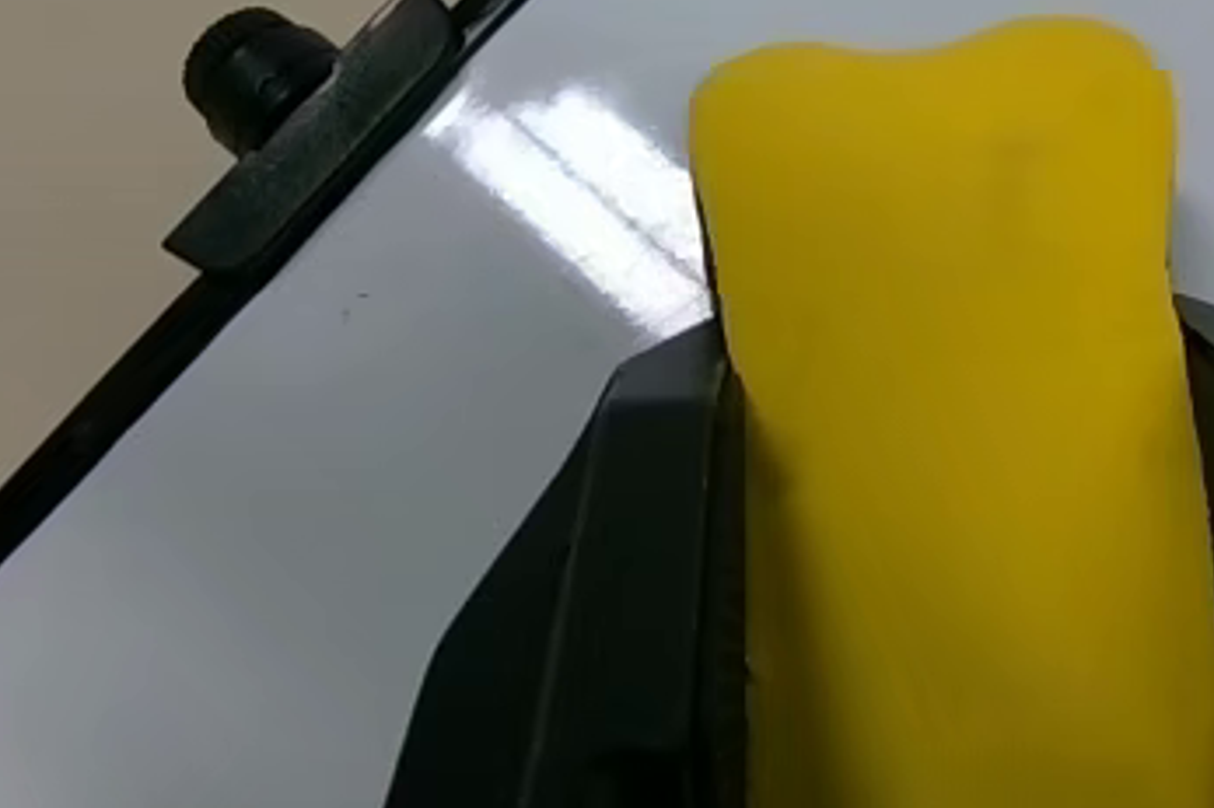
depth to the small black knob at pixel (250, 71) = 12.3 centimeters
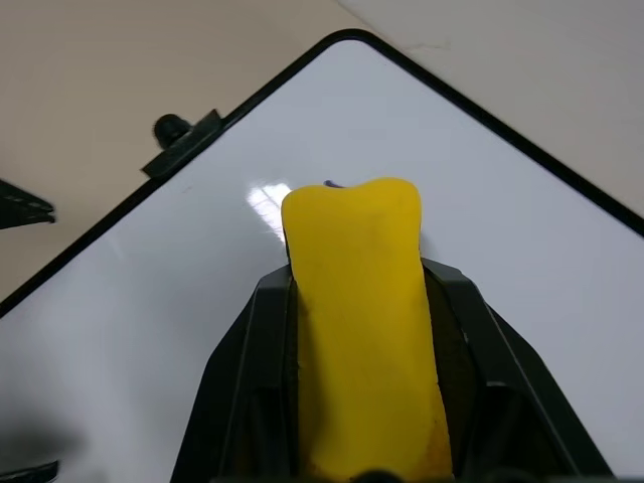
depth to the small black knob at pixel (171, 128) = 13.5 centimeters
